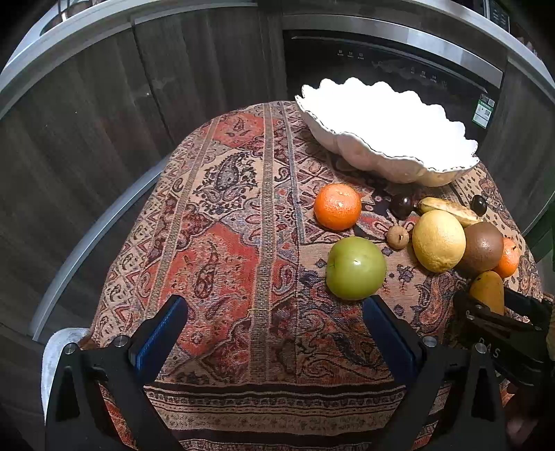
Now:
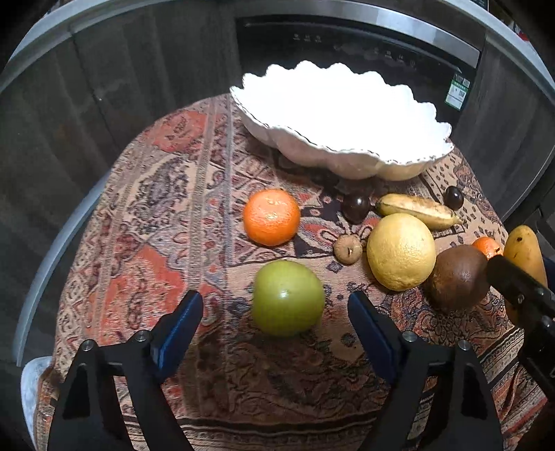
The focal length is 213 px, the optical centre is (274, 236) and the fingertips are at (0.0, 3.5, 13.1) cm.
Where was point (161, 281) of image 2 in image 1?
[234, 254]
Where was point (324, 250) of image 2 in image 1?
[378, 238]
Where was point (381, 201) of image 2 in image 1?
[421, 202]
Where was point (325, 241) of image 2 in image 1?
[378, 231]
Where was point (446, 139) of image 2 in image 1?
[473, 154]
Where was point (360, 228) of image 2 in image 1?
[405, 223]
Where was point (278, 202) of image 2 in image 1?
[346, 194]
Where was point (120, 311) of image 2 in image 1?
[187, 281]
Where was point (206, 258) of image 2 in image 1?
[279, 238]
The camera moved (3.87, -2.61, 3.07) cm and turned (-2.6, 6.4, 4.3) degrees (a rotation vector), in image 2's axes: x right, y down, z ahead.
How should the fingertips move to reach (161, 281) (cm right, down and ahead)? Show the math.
Match in image 1: (234, 254)
Lens distortion: too large to triangulate
Depth ≈ 15.9 cm
Right of the camera ≈ -9.6 cm
Down from the camera ≈ 3.8 cm
From the fingertips = (right, down, depth) - fingertips = (-9.6, 3.8, 15.9) - (0.0, 3.5, 13.1) = (-9.6, 0.3, 2.8) cm
Is that point where the fingertips would close? no
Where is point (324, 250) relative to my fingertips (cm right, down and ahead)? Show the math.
Match in image 1: (378, 238)
Lens distortion: small
Without the rotation = (378, 238) rotated by (2.6, -6.4, -4.3) degrees = (350, 222)
Shift in y = 222 - 250 = -28 px
Pixels from centre = 222 - 236 = -14 px
Depth = (focal length · move down - pixels from centre · move ahead) / shift = (213 · (-2.61) - (-14) · 3.07) / (-28) = (-555.93 - (-42.98)) / (-28) = -512.95 / (-28) = 18.3 cm
Right of the camera = (x - centre x) · depth / focal length = (324 - 274) · 18.3 / 213 = 4.3 cm
Down from the camera = (y - centre y) · depth / focal length = (250 - 236) · 18.3 / 213 = 1.2 cm
From the fingertips = (right, down, depth) - fingertips = (4.3, 1.2, 18.3) - (0.0, 3.5, 13.1) = (4.3, -2.3, 5.2) cm
Is that point where the fingertips would close? no
